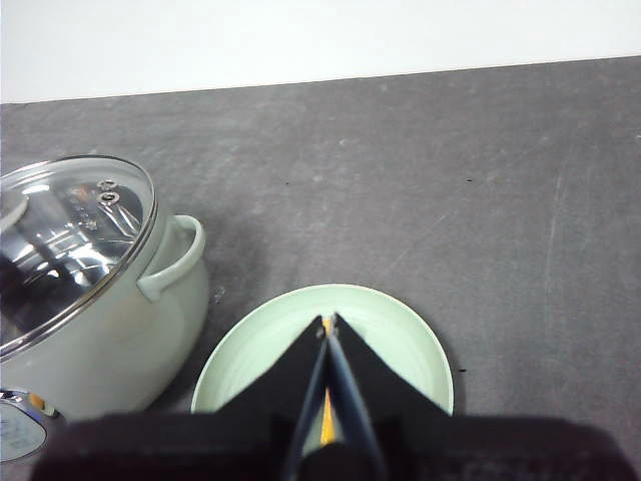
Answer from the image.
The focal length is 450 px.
Query: Is the steamer at column 111, row 342 nearer the camera than the plate at column 401, row 342 is? (Y/N)
Result: Y
Query: Which has more distance from the camera: the spot at column 344, row 393 or the spot at column 108, row 112?
Result: Of the pair the spot at column 108, row 112 and the spot at column 344, row 393, the one farther out is the spot at column 108, row 112.
Query: What's the distance to the spot at column 317, row 112 from the camera position in m? A rough figure will do.
Result: The camera sees the spot at column 317, row 112 at a depth of 0.70 metres.
Query: Of the two, the spot at column 166, row 16 and the spot at column 563, row 245, which is closest to the camera?
Result: In the depth comparison of the spot at column 166, row 16 and the spot at column 563, row 245, the closer one is the spot at column 563, row 245.
Query: For this image, determine the depth of the spot at column 238, row 259. Measure in m. A rough figure will do.
Result: From the look of it, the spot at column 238, row 259 is 0.50 metres from the camera.
Query: what's the real distance the steamer at column 111, row 342 to the spot at column 238, row 259
Measure in m. A rough figure will do.
Result: The 3D distance between the steamer at column 111, row 342 and the spot at column 238, row 259 comes to 0.20 metres.
Query: Determine whether the spot at column 416, row 356 is positioned at a distance of less than 0.2 metres from the camera. (Y/N)
Result: N
Query: Measure the spot at column 344, row 393 to the plate at column 401, row 342, straight line. Measure in m. A rough figure will do.
Result: A string stretched from the spot at column 344, row 393 to the plate at column 401, row 342 would measure 0.29 metres.
